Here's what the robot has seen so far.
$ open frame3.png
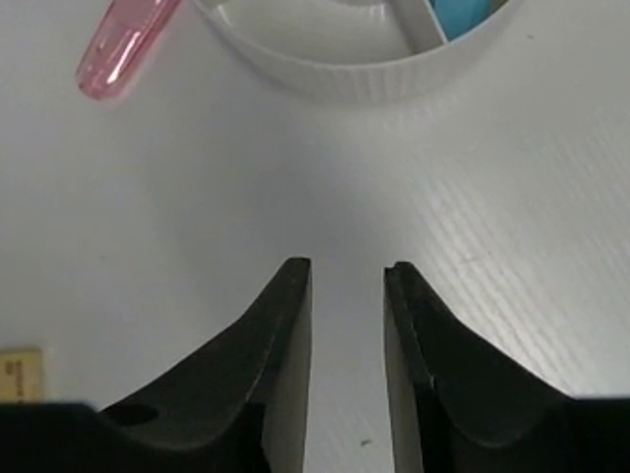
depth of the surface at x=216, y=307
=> Depth: 33.9 cm.
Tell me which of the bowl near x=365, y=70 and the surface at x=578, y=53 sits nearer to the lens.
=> The bowl near x=365, y=70 is nearer.
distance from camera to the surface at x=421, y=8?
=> 24.0 cm or so.
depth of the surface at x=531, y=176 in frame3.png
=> I'd estimate 32.3 cm.
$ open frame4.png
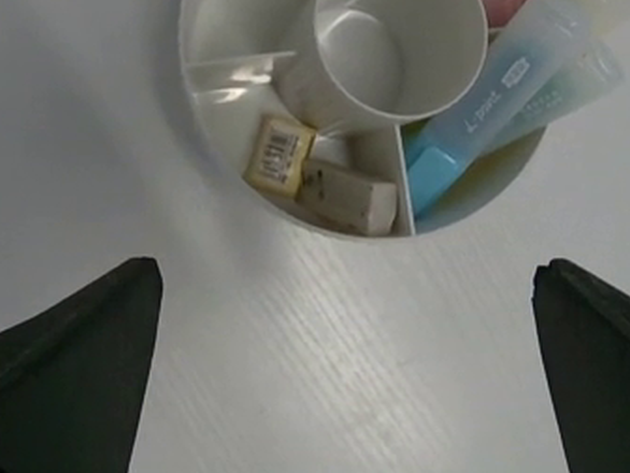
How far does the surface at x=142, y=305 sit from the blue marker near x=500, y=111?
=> Around 16.5 cm.
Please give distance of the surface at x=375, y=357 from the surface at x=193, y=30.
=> Approximately 18.1 cm.
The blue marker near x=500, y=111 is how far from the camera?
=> That's 26.0 cm.
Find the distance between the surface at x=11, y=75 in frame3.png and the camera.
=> Depth: 35.1 cm.
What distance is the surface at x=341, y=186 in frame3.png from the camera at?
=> About 33.3 cm.
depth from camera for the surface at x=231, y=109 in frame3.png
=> Around 33.9 cm.
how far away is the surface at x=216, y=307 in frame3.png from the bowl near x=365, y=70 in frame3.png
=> 14.6 cm or so.
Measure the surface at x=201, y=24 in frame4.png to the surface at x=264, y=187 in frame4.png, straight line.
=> Just about 7.4 cm.
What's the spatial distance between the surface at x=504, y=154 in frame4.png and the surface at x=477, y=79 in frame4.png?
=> ~4.3 cm
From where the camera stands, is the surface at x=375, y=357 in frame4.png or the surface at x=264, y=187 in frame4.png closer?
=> The surface at x=264, y=187 in frame4.png, I think.
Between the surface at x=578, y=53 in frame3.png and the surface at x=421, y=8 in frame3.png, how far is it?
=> 11.6 cm or so.
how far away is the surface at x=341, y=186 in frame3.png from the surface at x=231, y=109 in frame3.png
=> About 6.2 cm apart.
